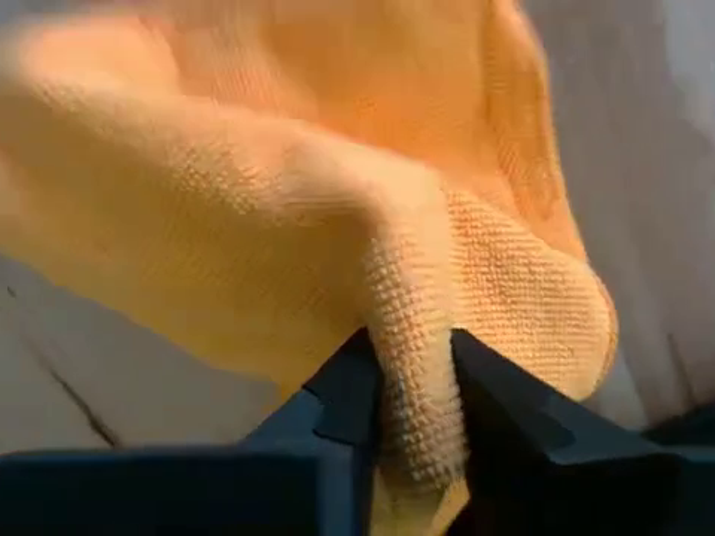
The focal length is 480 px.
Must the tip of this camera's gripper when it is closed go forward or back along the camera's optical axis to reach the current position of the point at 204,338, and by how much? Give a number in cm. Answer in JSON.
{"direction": "forward", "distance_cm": 2.5}

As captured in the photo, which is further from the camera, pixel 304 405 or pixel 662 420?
pixel 662 420

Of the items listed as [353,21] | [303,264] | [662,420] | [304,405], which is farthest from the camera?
[662,420]

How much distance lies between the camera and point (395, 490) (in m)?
0.078

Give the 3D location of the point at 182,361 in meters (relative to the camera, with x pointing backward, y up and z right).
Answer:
(-0.177, -0.034, -0.064)

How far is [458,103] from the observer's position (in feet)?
0.435

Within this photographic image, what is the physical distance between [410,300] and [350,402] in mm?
23

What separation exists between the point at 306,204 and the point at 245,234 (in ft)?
0.058

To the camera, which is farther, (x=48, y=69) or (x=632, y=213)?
(x=632, y=213)

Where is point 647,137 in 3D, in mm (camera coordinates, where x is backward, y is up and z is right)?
(-144, 41, 90)

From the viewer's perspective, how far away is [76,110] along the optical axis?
0.114 meters

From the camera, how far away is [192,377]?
179 millimetres

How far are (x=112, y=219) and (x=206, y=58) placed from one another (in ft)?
0.165

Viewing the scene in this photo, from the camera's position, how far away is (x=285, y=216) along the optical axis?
104mm

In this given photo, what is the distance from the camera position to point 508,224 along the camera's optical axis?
0.112 m

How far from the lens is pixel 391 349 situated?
8.0 centimetres

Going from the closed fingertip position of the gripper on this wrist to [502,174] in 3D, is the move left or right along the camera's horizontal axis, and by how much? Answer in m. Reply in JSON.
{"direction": "right", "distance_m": 0.027}

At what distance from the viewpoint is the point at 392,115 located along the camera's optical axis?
0.440 ft

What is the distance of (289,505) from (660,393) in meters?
0.178

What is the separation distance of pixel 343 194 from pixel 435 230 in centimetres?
2.0

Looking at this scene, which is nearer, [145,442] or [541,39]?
[541,39]

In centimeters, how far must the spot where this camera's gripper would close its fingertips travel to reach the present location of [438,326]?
2.5

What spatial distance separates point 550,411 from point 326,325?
5.8 cm

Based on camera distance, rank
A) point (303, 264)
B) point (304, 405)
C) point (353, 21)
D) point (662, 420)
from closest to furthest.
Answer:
point (304, 405), point (303, 264), point (353, 21), point (662, 420)

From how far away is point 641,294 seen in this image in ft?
0.520

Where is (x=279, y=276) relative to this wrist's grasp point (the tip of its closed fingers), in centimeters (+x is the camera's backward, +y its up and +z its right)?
(-0.4, 1.7, -3.3)

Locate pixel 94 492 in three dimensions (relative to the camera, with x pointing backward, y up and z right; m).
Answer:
(-0.035, -0.016, -0.019)
